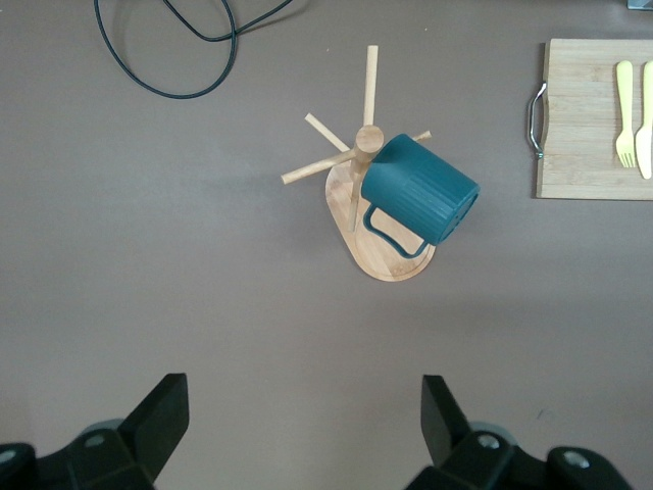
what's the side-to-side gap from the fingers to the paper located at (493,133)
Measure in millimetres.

not in view

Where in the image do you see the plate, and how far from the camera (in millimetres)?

no plate in view

